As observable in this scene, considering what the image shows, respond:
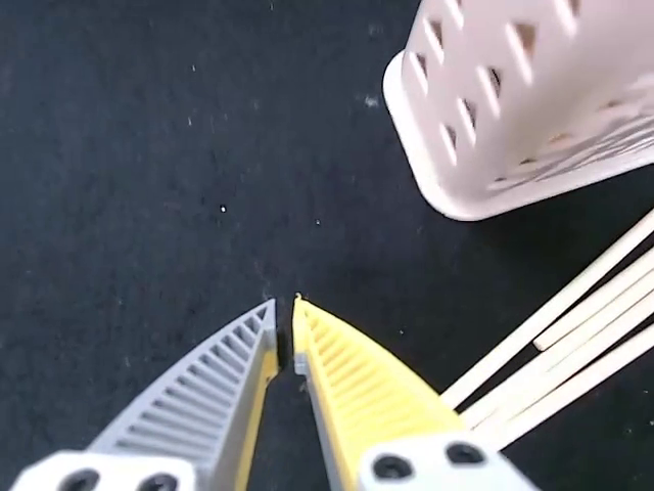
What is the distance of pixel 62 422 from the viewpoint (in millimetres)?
148

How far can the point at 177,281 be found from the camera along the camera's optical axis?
6.21 inches

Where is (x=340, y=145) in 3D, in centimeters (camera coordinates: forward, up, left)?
(17.0, 3.4, -0.9)

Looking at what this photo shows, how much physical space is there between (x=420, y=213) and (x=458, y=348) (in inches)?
1.89

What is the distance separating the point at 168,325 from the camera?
0.508 ft

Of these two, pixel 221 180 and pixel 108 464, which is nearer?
pixel 108 464

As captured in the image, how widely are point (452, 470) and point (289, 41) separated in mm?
156

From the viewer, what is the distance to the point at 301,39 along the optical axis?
177 mm

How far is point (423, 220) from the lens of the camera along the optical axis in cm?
16.5

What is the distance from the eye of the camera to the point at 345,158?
6.64 inches

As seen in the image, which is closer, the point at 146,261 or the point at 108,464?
the point at 108,464

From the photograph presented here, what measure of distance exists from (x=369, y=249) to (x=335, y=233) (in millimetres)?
13

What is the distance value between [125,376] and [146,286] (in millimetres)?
29

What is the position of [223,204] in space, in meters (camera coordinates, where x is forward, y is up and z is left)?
(0.164, 0.013, 0.032)

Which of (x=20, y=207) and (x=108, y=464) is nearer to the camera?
(x=108, y=464)

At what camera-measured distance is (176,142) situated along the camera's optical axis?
0.549 ft

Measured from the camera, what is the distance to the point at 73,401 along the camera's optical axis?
149 millimetres

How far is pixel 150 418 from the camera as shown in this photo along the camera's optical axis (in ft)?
0.280

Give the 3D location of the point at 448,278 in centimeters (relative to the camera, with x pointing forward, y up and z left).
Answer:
(16.2, -1.4, -4.6)

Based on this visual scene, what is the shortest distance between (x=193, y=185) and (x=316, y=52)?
0.225ft

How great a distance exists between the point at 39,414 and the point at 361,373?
111mm
